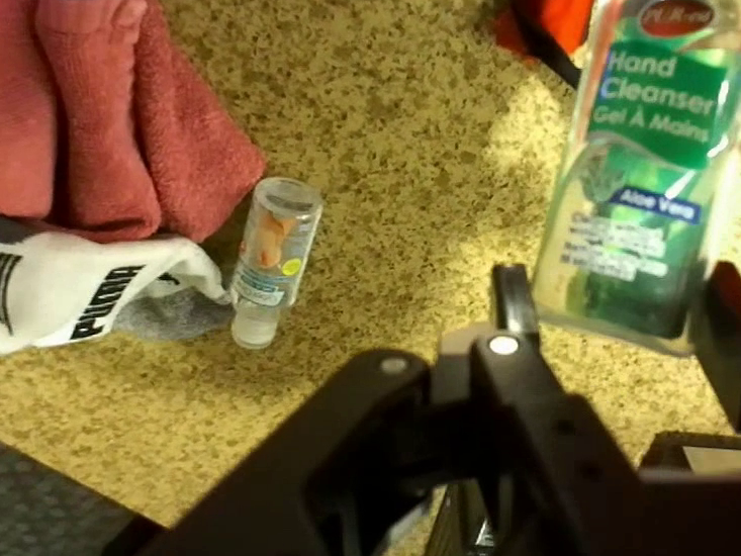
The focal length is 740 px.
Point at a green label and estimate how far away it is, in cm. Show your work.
Pixel: (659, 98)
Endpoints: (600, 81), (719, 122)
Apparent span = √((719 − 600)² + (122 − 81)²) = 126 px
True span ≈ 2.5 cm
Distance from the camera = focal length × true span / apparent span = 740 × 2.5 / 126 = 14.7 cm
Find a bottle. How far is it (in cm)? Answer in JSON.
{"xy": [685, 17], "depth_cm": 14.7}
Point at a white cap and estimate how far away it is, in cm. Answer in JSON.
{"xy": [255, 326], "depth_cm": 40.3}
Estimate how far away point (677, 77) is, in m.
0.147
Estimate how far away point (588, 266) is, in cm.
15.2
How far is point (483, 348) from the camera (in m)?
0.125
